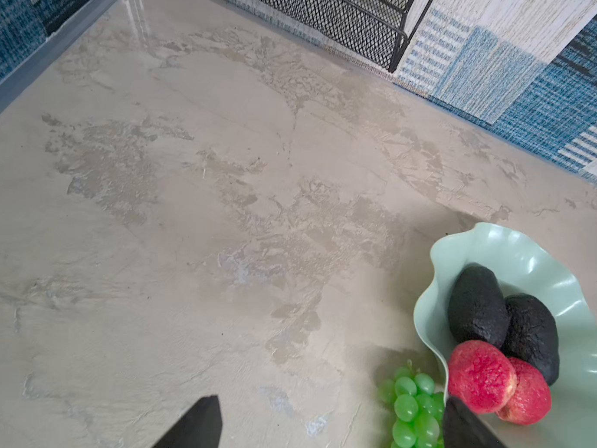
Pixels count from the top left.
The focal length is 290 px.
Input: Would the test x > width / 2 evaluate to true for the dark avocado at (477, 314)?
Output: yes
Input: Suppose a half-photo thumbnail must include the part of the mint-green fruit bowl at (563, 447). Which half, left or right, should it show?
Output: right
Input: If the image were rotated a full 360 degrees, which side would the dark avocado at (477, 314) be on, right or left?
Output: right
